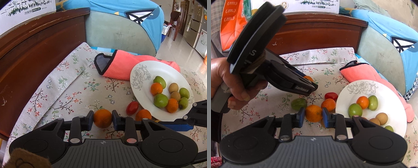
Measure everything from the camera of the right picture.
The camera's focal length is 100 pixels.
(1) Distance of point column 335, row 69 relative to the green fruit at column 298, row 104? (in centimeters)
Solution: around 19.5 cm
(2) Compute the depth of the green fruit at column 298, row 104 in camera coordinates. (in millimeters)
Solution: around 192 mm
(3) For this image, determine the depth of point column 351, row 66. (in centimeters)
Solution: around 28.1 cm
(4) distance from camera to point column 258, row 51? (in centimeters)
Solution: around 7.7 cm
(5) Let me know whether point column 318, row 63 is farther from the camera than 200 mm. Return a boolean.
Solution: true
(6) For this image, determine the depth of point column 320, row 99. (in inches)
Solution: around 8.9 in
